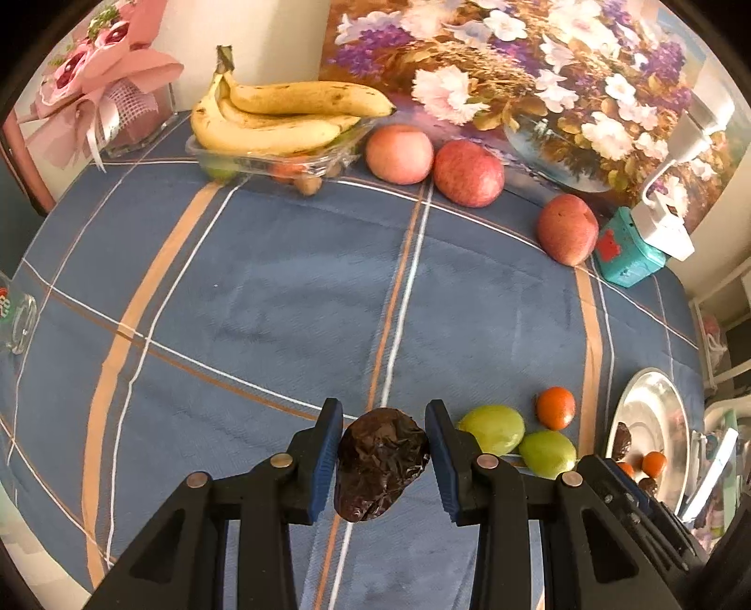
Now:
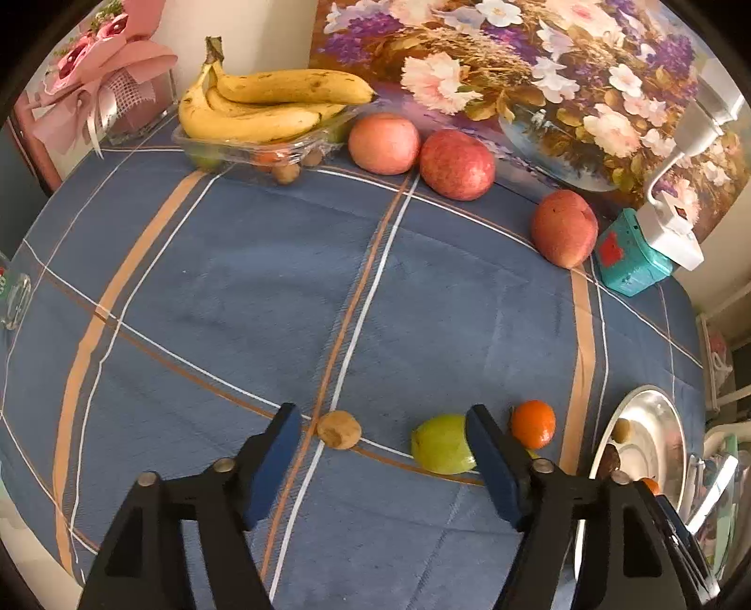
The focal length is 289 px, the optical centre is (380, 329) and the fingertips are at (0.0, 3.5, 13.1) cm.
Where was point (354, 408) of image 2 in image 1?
[403, 406]
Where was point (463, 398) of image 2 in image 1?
[497, 390]
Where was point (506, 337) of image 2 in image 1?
[526, 333]
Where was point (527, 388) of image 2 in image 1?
[548, 377]
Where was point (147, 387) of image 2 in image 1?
[188, 405]
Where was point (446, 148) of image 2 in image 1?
[461, 159]
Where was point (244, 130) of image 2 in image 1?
[266, 142]
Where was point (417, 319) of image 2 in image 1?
[450, 321]
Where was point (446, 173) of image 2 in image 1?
[462, 183]
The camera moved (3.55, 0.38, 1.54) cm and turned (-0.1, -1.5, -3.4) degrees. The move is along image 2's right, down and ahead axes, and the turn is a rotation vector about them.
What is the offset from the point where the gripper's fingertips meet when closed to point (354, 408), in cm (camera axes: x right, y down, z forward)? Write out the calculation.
Match in image 1: (403, 406)
Lens distortion: small
Without the rotation = (403, 406) rotated by (0.1, 1.5, 3.4) degrees = (406, 407)
Parallax in x = 406 - 354 = 52 px
Pixels from centre = 406 - 380 = 26 px
Depth = (focal length * move right - pixels from centre * move ahead) / parallax = (289 * 3.55 - 26 * 1.54) / 52 = (1025.95 - 40.04) / 52 = 985.91 / 52 = 19.0 cm
Right of the camera: about -1.7 cm
Down from the camera: about 5.4 cm
Offset = (right, down, depth) - fingertips = (-1.7, 5.4, 19.0) - (0.0, 3.5, 13.1) = (-1.7, 1.9, 5.9) cm
Between the fingers? no
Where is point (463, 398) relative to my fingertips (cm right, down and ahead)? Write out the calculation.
Match in image 1: (497, 390)
Lens distortion: too large to triangulate
Depth by eye: about 19.5 cm
Right of the camera: about 6.0 cm
Down from the camera: about 4.9 cm
Offset = (right, down, depth) - fingertips = (6.0, 4.9, 19.5) - (0.0, 3.5, 13.1) = (6.0, 1.4, 6.4) cm
Between the fingers? no
